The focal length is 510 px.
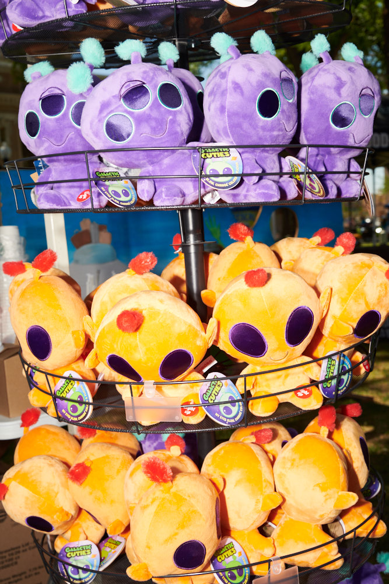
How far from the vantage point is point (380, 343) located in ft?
13.2

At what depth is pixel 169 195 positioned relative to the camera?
778 millimetres

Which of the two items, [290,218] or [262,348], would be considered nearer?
[262,348]

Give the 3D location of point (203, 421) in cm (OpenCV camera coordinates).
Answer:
(1, 21, 81)

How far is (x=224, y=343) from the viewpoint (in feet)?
2.66

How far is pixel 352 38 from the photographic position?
5.23 metres

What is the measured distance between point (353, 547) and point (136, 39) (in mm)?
986

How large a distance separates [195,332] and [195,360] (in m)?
0.05

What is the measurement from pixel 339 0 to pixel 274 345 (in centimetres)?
332

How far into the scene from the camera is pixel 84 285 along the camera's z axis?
1601 millimetres

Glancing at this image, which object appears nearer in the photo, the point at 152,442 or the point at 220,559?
the point at 220,559

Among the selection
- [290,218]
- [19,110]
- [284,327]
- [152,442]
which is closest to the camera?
[284,327]

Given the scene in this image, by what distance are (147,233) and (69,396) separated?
3.72 ft

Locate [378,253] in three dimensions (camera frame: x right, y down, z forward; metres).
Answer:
(1.45, -0.31, 4.02)

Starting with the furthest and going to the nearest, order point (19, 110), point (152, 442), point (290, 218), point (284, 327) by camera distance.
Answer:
point (290, 218) > point (152, 442) > point (19, 110) > point (284, 327)

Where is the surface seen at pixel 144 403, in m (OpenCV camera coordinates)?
(-0.07, 0.17, 0.76)

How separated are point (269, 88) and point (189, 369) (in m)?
0.46

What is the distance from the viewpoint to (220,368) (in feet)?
3.25

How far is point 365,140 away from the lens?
0.91 m

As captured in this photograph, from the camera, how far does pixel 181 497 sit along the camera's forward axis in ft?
2.65

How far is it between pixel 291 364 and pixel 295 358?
13 millimetres

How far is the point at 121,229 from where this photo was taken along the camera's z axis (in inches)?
72.4
